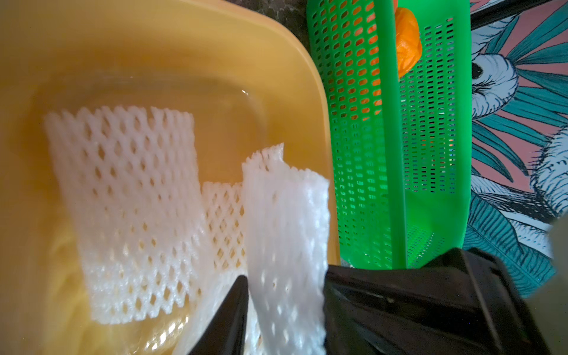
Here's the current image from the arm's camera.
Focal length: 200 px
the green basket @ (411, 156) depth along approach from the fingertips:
25.3 centimeters
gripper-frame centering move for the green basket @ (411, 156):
22.7 centimeters right, 4.3 centimeters down
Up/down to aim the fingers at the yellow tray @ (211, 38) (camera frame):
up
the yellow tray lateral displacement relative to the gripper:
3.7 centimeters left
